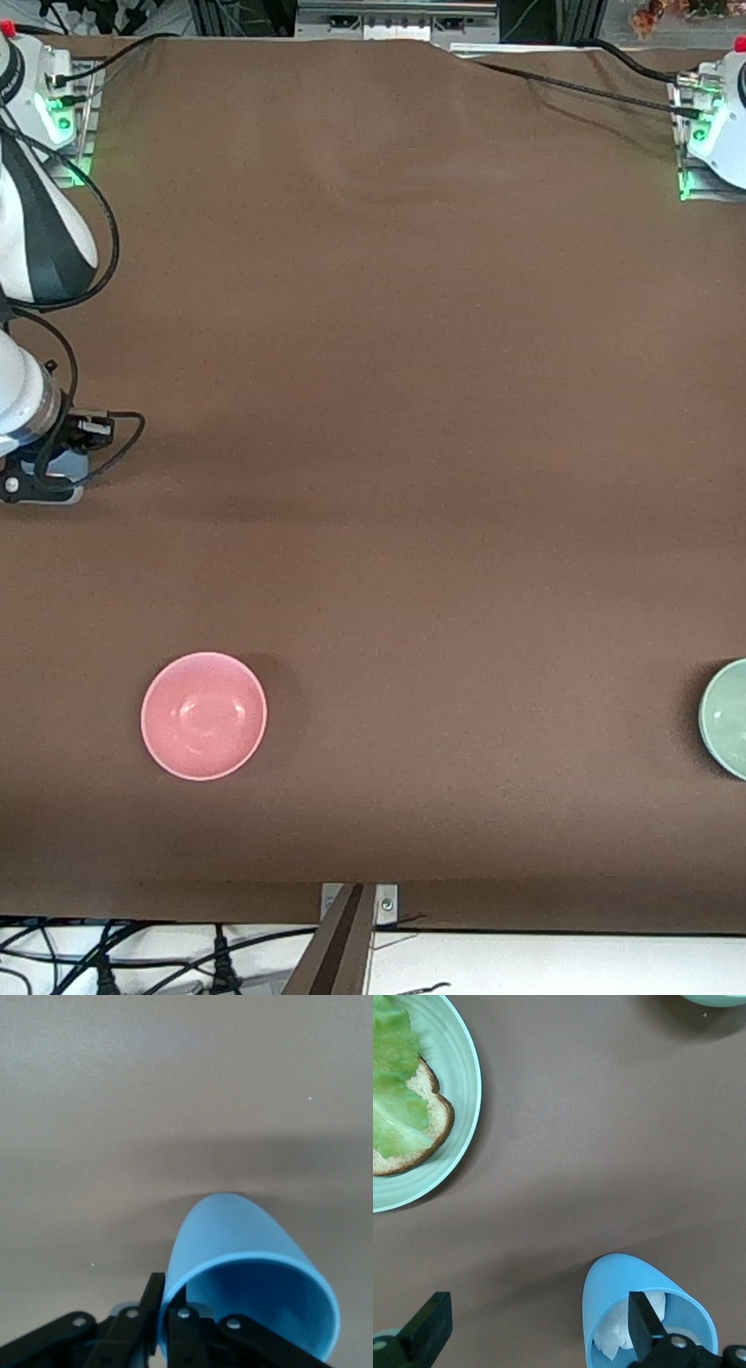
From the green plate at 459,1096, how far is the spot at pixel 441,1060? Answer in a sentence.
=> distance from the green plate at 459,1096 to the spot at pixel 441,1060 is roughly 32 millimeters
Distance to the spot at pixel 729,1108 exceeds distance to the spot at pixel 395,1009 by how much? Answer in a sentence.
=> The spot at pixel 729,1108 is farther from the camera than the spot at pixel 395,1009 by 50 millimeters.
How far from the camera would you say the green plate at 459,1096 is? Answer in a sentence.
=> Relative to the camera, the green plate at 459,1096 sits at a depth of 252 millimeters.
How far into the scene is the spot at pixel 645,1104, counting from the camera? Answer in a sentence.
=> In camera coordinates, the spot at pixel 645,1104 has a depth of 266 millimeters.
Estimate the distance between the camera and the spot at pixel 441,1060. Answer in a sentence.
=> In camera coordinates, the spot at pixel 441,1060 has a depth of 249 millimeters.
